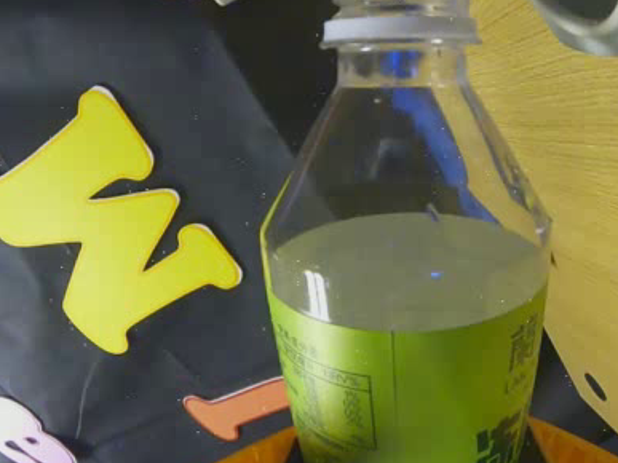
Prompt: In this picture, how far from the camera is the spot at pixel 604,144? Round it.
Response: 25cm

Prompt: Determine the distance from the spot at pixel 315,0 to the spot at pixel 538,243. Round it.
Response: 61cm

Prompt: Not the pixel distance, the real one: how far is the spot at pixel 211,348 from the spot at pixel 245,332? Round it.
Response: 6cm

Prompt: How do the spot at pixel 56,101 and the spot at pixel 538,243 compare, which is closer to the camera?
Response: the spot at pixel 538,243

